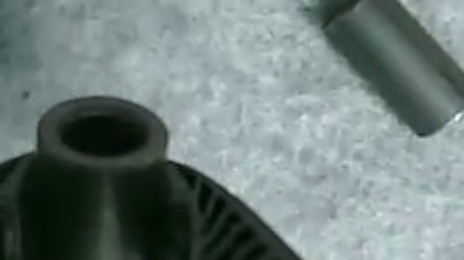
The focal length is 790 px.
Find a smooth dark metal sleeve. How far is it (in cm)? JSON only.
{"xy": [375, 32], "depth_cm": 17.6}
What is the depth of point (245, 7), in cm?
19.0
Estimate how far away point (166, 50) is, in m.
0.187
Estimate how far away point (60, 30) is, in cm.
18.6
